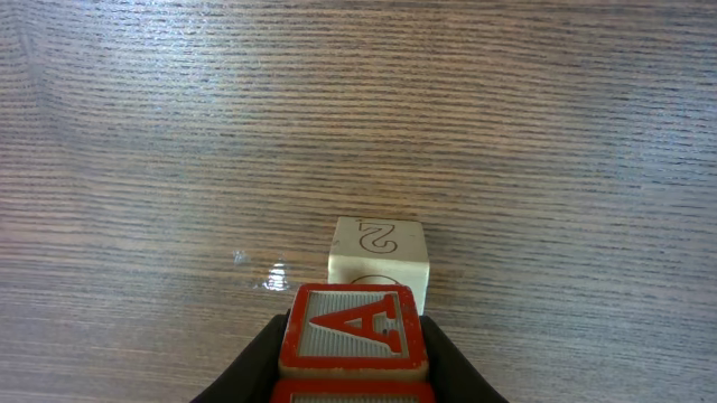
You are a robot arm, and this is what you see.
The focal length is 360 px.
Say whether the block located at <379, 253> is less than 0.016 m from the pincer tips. No.
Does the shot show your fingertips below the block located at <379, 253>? Yes.
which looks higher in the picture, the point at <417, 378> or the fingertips The fingertips.
